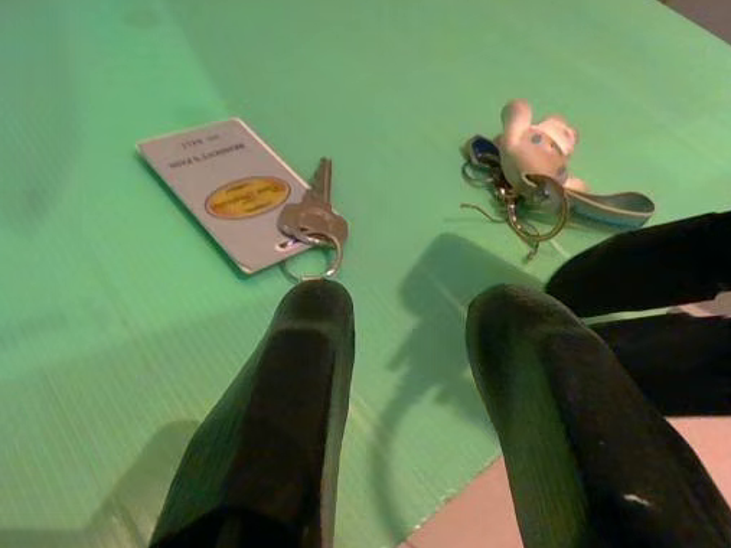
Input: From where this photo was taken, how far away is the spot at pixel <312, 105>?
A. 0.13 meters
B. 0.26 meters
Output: B. 0.26 meters
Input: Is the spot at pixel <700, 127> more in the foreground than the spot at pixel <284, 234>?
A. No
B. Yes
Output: A. No
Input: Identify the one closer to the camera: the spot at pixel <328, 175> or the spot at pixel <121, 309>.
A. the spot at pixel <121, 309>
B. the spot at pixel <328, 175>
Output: A. the spot at pixel <121, 309>
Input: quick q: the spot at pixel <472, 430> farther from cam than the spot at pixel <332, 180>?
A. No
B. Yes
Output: A. No
